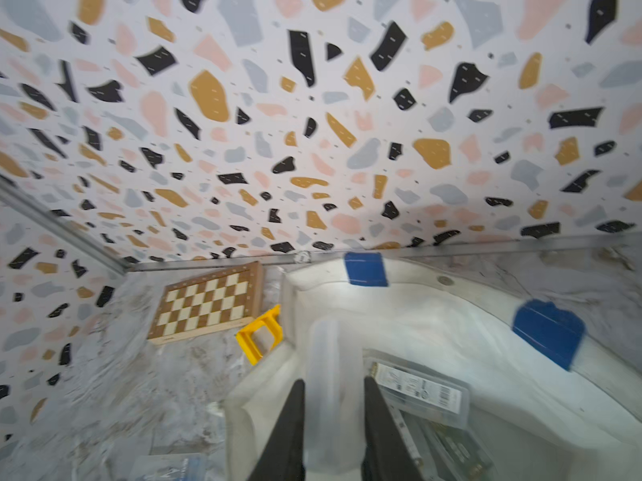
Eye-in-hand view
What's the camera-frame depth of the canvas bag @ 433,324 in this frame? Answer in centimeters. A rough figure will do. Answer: 29 centimeters
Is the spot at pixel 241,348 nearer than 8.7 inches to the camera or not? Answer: no
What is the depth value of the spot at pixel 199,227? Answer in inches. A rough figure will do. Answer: 25 inches
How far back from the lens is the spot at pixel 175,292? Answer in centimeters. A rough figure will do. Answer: 62 centimeters
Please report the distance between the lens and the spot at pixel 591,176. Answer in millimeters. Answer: 353 millimeters
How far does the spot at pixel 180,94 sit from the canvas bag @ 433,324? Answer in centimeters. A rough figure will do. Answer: 44 centimeters
